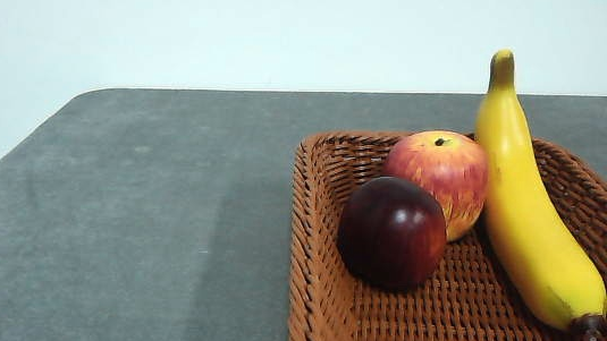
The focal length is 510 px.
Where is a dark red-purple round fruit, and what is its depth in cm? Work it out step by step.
Pixel: (391, 232)
Opposite edges: (342, 216), (444, 250)
Size in pixels = √((444 − 342)² + (250 − 216)²) = 108 px
Physical size ≈ 6.2 cm
Distance = focal length × physical size ÷ size in pixels = 510 × 6.2 ÷ 108 = 29.3 cm
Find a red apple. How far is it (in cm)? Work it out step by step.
Pixel: (444, 162)
Opposite edges: (408, 136), (480, 210)
Size in pixels = √((480 − 408)² + (210 − 136)²) = 103 px
Physical size ≈ 6.8 cm
Distance = focal length × physical size ÷ size in pixels = 510 × 6.8 ÷ 103 = 33.7 cm
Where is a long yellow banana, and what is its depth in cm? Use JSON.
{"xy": [559, 284], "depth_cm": 26.9}
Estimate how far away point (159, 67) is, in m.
0.683
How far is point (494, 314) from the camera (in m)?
0.300
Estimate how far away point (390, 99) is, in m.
0.667
